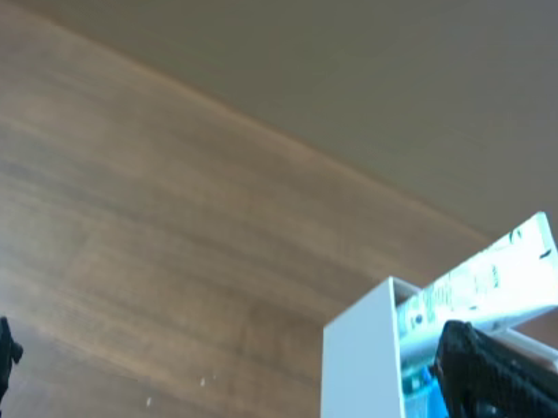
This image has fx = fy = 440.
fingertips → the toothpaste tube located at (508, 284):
263 mm
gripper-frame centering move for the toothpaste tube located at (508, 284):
right by 182 mm / down by 110 mm
